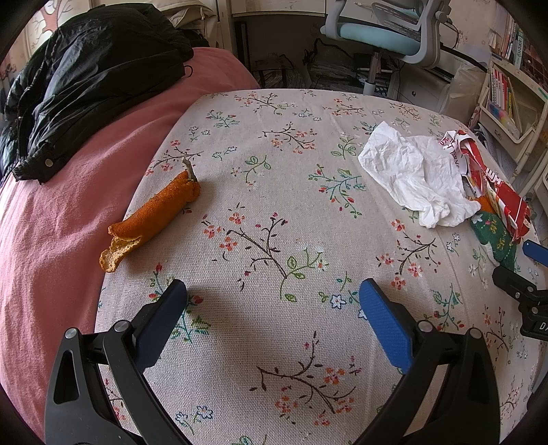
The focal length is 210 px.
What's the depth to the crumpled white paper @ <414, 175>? About 15.1 cm.
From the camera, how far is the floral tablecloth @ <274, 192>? About 15.2 cm.
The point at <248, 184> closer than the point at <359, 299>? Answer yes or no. No.
